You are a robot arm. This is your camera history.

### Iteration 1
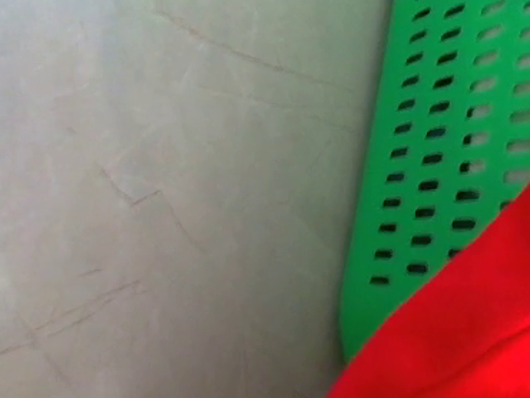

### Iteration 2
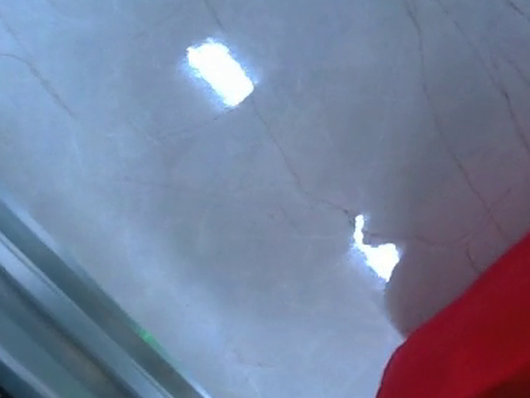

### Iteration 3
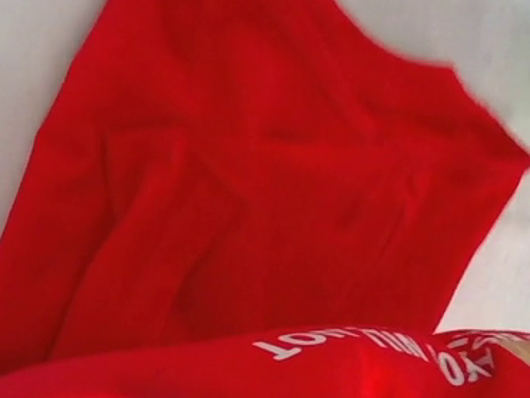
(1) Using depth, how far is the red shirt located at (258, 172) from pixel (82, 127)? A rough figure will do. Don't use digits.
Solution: Seven centimetres
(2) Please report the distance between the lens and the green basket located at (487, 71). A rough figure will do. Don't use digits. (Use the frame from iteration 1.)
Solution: Fourteen centimetres
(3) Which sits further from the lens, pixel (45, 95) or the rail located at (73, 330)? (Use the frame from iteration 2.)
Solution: The rail located at (73, 330)
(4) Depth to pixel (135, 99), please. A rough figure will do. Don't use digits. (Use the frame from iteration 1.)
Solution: Eleven centimetres
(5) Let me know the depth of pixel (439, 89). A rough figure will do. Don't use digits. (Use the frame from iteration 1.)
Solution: Fifteen centimetres
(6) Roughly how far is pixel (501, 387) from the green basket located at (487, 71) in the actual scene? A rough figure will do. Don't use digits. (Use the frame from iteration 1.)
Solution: Nine centimetres
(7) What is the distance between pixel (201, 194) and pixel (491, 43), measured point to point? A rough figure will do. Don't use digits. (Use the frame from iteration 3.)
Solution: Seventeen centimetres
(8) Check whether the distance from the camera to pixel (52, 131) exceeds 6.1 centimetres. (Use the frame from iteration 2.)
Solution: Yes
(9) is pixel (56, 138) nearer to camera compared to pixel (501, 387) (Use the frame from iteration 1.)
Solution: No
